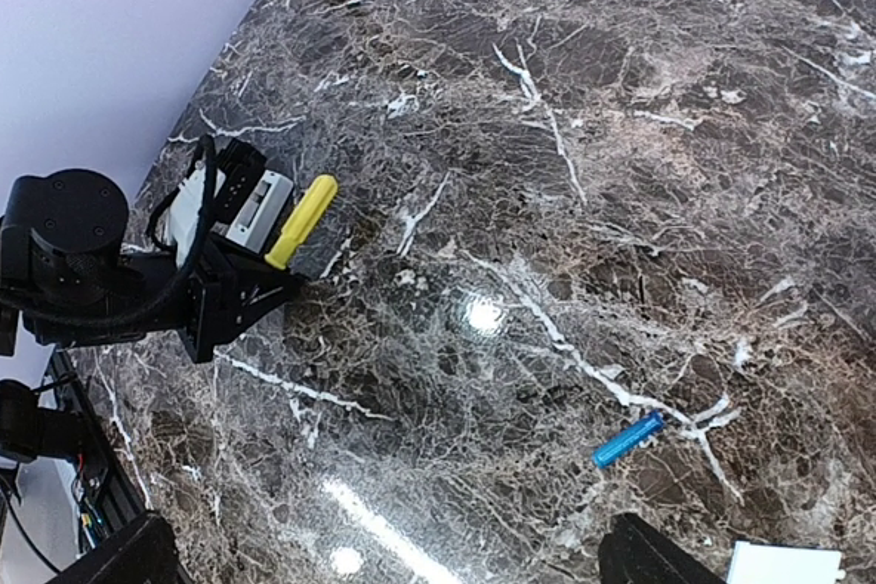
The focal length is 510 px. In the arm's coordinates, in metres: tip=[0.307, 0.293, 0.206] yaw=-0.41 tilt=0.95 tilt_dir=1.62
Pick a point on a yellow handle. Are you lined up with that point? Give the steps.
Yellow handle: pixel (321, 191)
Going straight down, the gripper lands at: (580, 497)
Error right in the picture ≈ -0.160 m
Error up in the picture ≈ 0.224 m
Picture right, in the arm's axes = (cos(yaw), sin(yaw)) = (cos(-0.41), sin(-0.41)) = (0.917, -0.399)
Picture up, in the arm's axes = (-sin(yaw), cos(yaw)) = (0.399, 0.917)
Move = error right × picture right + error up × picture up = -0.160 × (0.917, -0.399) + 0.224 × (0.399, 0.917) = (-0.057, 0.269) m
New position = tip + move = (0.307, 0.293) + (-0.057, 0.269) = (0.250, 0.562) m
Length of the move = √((-0.057)² + 0.269²) = 0.275 m
Lined up (within 0.02 m)? 0.275 ≥ 0.02, so no
